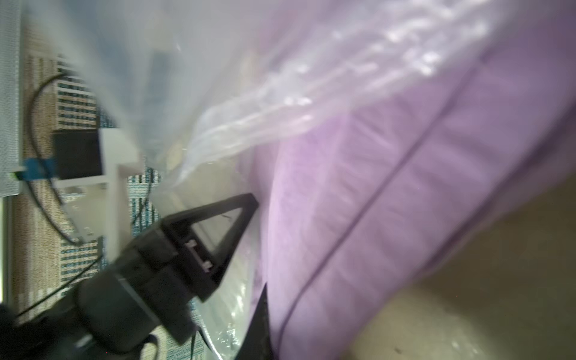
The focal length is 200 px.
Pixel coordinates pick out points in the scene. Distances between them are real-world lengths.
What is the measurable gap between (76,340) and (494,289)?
0.22m

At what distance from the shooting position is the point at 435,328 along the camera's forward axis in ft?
0.31

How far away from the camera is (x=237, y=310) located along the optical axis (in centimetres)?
29.4

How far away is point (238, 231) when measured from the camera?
0.18m

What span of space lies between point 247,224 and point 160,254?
0.07 meters

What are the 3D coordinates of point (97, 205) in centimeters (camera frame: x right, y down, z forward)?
(-12.8, 1.7, 13.7)

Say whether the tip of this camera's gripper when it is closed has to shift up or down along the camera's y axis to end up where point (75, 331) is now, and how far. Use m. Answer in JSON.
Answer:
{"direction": "down", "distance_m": 0.036}

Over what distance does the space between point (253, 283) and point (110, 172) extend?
18.7 centimetres

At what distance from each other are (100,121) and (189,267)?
1.723 ft

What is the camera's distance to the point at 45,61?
1.398 ft

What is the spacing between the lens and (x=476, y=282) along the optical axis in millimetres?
82

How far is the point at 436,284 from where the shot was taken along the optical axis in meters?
0.09

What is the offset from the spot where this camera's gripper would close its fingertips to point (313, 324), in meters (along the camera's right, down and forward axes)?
(0.010, -0.002, -0.022)

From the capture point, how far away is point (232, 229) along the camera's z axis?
182 mm

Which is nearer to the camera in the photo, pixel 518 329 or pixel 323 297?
pixel 518 329

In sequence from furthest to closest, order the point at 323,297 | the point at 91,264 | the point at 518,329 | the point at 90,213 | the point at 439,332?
the point at 91,264
the point at 90,213
the point at 323,297
the point at 439,332
the point at 518,329

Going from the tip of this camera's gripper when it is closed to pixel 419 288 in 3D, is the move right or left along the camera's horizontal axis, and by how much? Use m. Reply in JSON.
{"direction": "right", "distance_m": 0.065}

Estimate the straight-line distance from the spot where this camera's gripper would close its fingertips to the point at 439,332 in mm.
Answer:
72

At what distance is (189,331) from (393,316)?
13.1 cm

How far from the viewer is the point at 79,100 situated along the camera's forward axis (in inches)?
17.97

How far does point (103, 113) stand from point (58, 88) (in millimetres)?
85

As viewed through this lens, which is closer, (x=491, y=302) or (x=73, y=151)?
(x=491, y=302)

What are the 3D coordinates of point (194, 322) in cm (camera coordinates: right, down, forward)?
(-6.4, 9.5, 14.2)

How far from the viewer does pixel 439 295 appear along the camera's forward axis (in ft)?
0.30

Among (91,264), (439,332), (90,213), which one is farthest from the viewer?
(91,264)

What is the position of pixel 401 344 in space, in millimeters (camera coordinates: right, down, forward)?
(61, 81, 106)

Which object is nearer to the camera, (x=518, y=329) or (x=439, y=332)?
(x=518, y=329)
